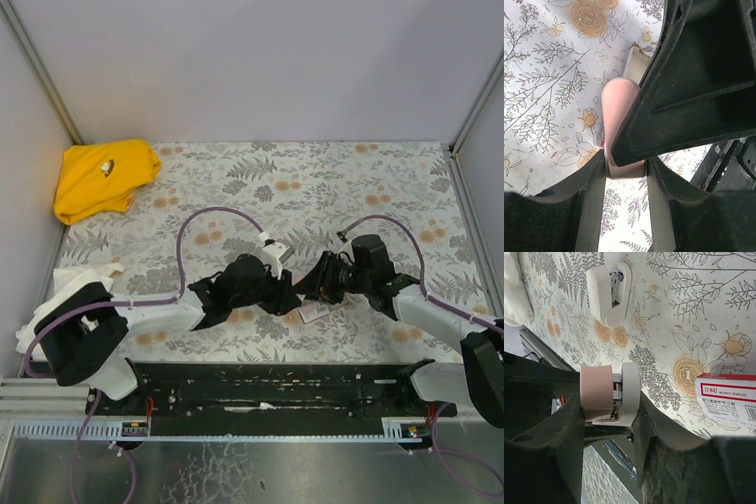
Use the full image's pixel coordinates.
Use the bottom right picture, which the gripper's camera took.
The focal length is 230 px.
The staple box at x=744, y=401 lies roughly 3in from the fingertips.
